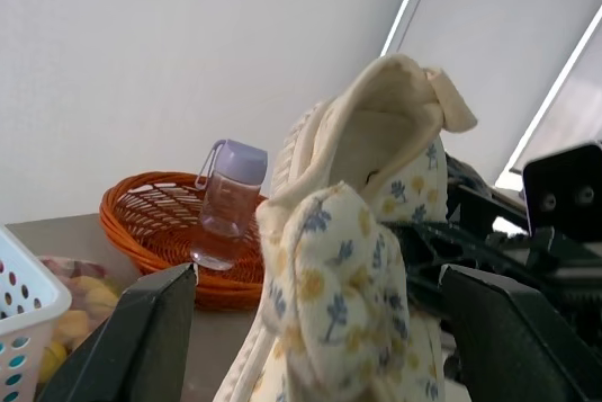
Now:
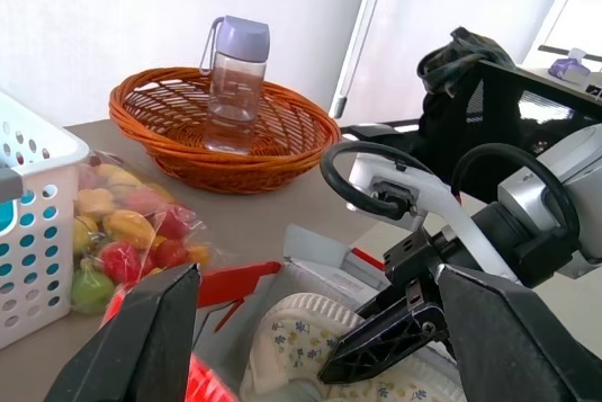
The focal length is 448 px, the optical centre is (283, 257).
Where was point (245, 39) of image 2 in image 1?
[244, 165]
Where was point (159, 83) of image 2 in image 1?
[153, 186]
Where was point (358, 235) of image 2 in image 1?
hidden
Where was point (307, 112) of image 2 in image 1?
hidden
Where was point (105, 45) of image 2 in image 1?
[106, 135]
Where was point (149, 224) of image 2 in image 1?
hidden
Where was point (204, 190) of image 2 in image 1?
hidden
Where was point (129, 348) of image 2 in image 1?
on the gripper
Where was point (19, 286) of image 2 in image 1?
out of view
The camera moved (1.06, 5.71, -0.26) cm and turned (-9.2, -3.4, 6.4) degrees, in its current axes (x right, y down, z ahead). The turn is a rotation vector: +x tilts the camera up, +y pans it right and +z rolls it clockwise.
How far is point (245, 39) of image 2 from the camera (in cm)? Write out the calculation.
In image 1: (244, 165)
Lens distortion: small
With the camera's turn undone = (244, 165) rotated by (9.2, 3.4, -6.4) degrees = (255, 91)
Disparity in y = 91 - 39 = 52 px
Pixels from centre = 91 - 257 = -166 px
Depth = (focal length * move down - pixels from centre * move ahead) / disparity = (448 * 5.71 - (-166) * (-0.26)) / 52 = (2558.08 - 43.16) / 52 = 2514.92 / 52 = 48.4 cm
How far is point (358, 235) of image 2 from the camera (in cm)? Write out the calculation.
In image 1: hidden, so can't triangulate
Depth: about 49.2 cm
